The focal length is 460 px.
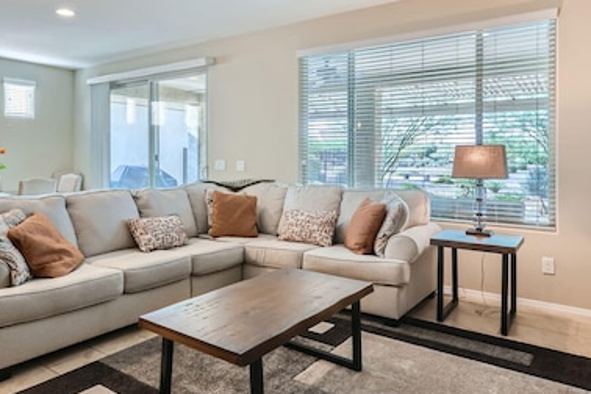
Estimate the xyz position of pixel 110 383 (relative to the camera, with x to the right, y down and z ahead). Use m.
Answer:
(-0.97, 0.96, 2.41)

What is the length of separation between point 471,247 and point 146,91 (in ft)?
15.8

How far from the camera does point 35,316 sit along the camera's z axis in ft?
8.20

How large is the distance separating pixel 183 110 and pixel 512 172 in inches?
157

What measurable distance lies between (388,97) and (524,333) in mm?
2239

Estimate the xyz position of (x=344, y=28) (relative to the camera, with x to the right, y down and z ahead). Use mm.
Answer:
(489, -1705, 4509)

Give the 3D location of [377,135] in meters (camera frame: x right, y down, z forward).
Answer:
(0.78, -0.61, 4.42)

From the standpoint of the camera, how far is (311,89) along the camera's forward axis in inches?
187

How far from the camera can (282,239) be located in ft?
13.2

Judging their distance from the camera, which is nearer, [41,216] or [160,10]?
[41,216]

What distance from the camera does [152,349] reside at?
2833 mm

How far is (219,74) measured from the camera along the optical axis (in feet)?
17.7

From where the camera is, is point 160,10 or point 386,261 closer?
point 386,261

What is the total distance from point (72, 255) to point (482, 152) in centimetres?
293

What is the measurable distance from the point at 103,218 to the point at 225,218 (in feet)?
3.58

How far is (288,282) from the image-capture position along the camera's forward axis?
107 inches

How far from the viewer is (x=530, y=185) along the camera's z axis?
12.4ft

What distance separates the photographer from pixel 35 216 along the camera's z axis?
293 centimetres

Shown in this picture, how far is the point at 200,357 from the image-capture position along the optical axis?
2.75 m

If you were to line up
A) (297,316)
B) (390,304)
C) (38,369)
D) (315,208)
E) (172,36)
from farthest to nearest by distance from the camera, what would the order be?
(172,36), (315,208), (390,304), (38,369), (297,316)

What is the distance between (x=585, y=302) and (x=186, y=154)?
4529mm

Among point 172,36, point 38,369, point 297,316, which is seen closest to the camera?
point 297,316

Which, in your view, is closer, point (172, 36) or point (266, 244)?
point (266, 244)
